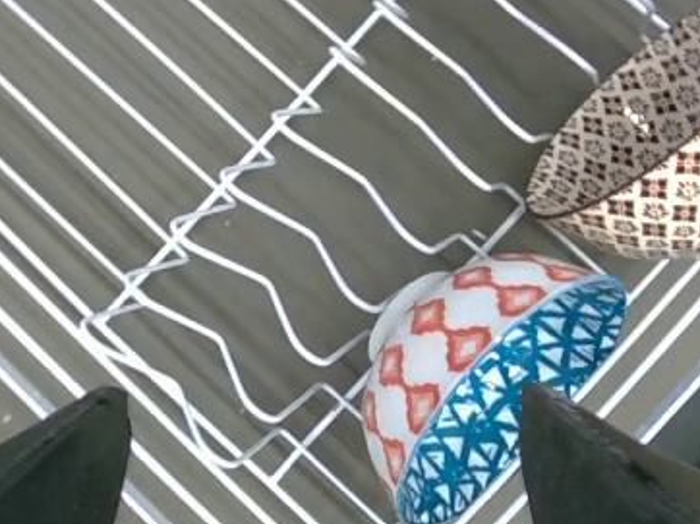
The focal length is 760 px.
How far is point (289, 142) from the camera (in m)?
0.37
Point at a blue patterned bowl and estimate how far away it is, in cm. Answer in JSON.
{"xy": [505, 323], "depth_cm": 23.4}
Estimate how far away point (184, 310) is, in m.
0.37
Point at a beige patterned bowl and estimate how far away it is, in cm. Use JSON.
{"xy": [699, 136], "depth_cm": 22.8}
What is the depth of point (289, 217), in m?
0.37
